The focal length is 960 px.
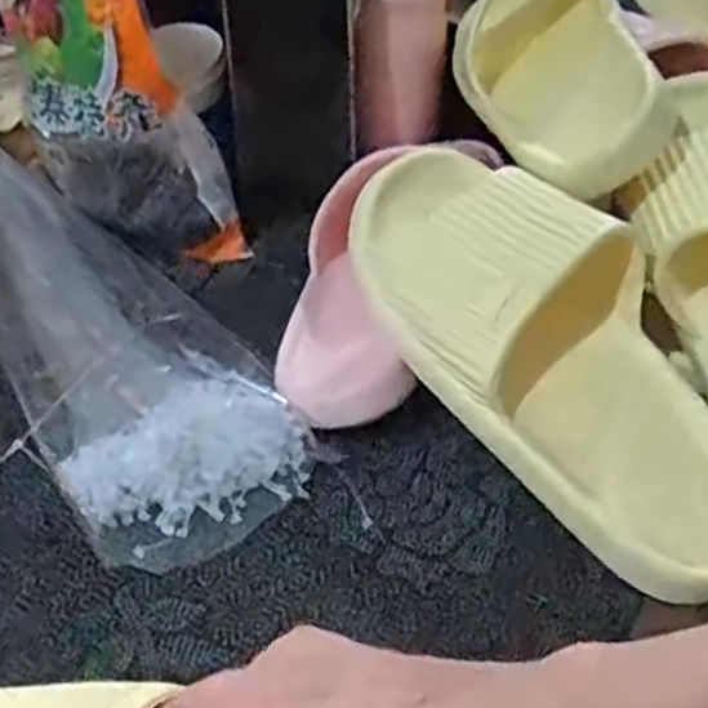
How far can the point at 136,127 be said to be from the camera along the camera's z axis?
57.0 cm

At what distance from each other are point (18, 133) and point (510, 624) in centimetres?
47.2

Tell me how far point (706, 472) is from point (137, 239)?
1.245ft

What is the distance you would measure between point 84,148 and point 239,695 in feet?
1.29

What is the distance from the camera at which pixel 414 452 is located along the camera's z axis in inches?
19.42

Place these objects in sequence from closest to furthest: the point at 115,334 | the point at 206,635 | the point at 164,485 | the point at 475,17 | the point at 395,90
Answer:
the point at 206,635 < the point at 164,485 < the point at 115,334 < the point at 475,17 < the point at 395,90

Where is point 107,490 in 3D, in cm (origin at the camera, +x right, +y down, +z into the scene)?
(-11.7, 6.5, 45.8)

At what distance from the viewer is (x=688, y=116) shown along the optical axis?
540 mm

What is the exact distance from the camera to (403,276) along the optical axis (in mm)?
476

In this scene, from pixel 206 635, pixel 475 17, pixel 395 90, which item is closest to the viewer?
pixel 206 635

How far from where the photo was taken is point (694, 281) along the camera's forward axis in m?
0.49

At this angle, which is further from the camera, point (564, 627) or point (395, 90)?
point (395, 90)

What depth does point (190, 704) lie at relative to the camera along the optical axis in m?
0.32

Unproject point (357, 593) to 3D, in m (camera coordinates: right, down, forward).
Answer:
(0.002, 0.110, 0.435)

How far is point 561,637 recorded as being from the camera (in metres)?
0.42

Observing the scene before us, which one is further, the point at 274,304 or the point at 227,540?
the point at 274,304

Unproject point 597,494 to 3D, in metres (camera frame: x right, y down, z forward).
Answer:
(0.111, 0.064, 0.432)

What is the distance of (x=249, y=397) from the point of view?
1.563 feet

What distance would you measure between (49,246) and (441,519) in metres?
0.31

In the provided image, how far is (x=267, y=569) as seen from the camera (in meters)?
0.44

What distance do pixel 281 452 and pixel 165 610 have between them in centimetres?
9.4

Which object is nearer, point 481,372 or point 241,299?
point 481,372

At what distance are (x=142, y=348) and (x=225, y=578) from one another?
15.6 centimetres
